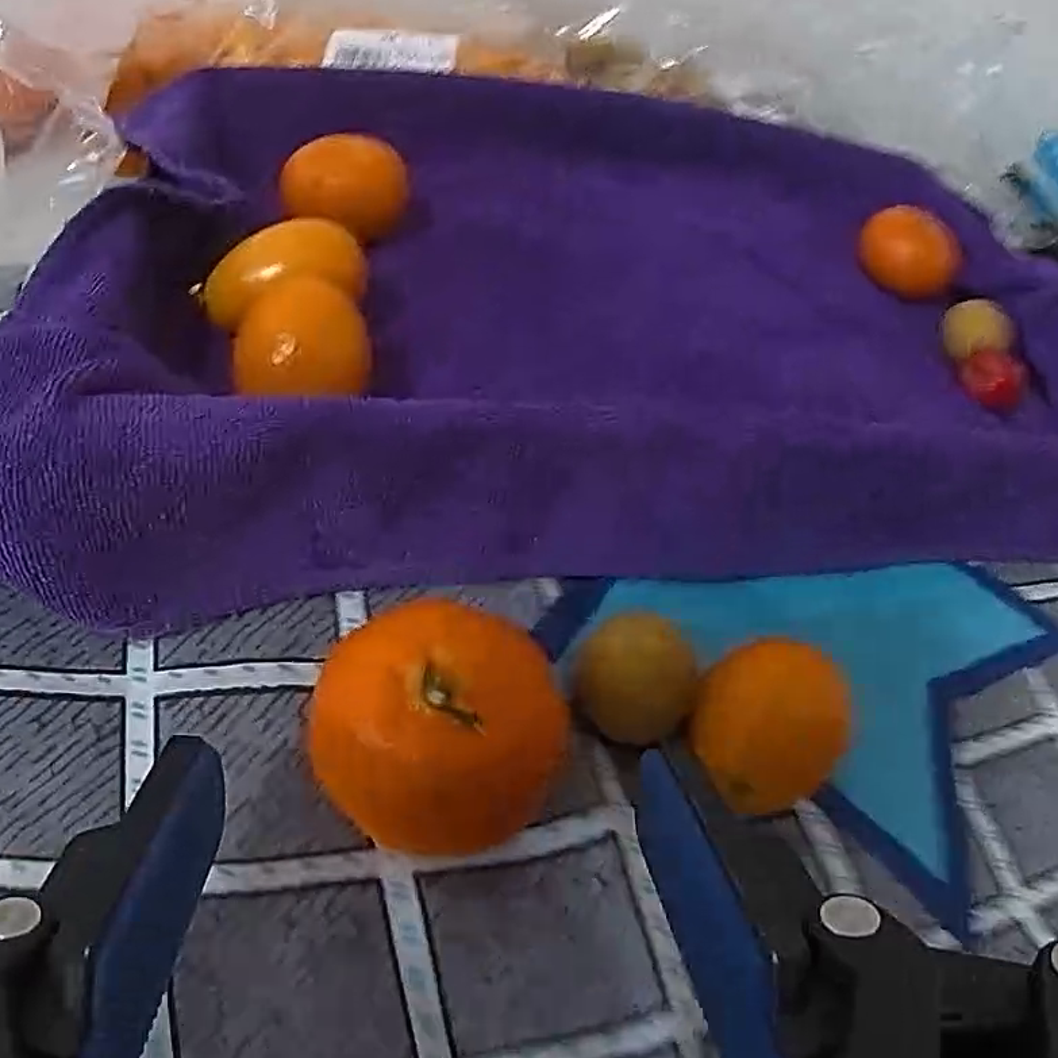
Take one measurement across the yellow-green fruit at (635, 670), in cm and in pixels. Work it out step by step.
Physical size ≈ 2.5 cm
Endpoints: (635, 612), (635, 746)
Size in pixels = 746 - 612 = 134 px
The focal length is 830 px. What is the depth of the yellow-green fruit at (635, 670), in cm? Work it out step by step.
Distance from the camera = focal length * physical size / size in pixels = 830 * 2.5 / 134 = 15.5 cm
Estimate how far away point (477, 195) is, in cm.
28.0
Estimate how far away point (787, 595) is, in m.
0.18
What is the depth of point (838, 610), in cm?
18.0
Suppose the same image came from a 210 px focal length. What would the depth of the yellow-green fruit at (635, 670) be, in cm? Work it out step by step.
Distance from the camera = focal length * physical size / size in pixels = 210 * 2.5 / 134 = 3.9 cm
